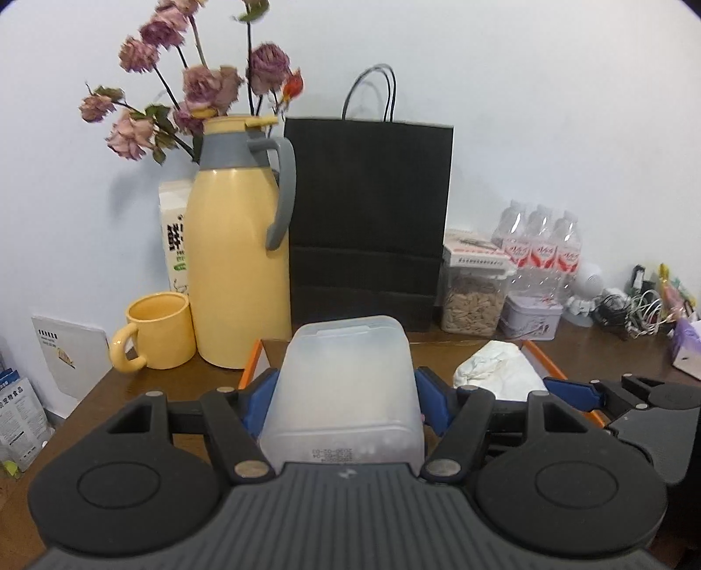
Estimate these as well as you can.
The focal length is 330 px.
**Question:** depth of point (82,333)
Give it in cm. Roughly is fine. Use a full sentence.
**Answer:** From the lens, point (82,333) is about 73 cm away.

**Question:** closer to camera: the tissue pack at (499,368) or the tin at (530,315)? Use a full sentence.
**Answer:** Between the tissue pack at (499,368) and the tin at (530,315), the one more in the foreground is the tissue pack.

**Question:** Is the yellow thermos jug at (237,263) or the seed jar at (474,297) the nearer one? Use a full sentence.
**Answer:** Of the seed jar at (474,297) and the yellow thermos jug at (237,263), the one nearer the lens is the yellow thermos jug.

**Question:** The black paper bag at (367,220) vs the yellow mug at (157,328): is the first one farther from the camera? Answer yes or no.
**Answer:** yes

